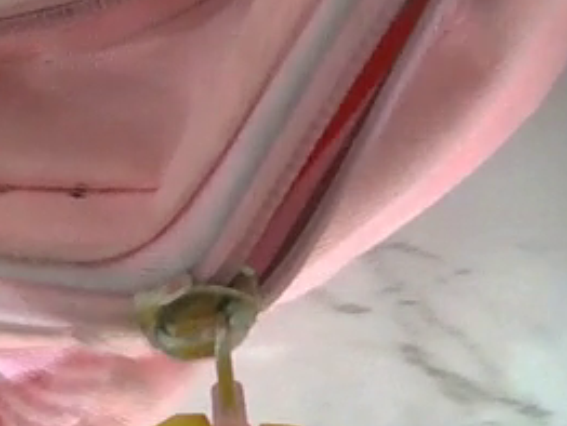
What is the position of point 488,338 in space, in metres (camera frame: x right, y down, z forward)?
(0.040, 0.024, 0.172)

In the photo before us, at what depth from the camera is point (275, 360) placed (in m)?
0.186

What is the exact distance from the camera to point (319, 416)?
18.3 cm

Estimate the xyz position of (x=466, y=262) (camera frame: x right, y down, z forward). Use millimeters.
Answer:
(36, 10, 173)

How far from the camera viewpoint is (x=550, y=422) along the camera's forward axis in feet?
0.553

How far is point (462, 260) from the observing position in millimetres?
173

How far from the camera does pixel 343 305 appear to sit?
0.181 metres

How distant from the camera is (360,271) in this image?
180 millimetres

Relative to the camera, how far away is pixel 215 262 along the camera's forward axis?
0.102 meters

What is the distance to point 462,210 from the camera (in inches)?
6.81

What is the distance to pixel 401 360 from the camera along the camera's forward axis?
178mm
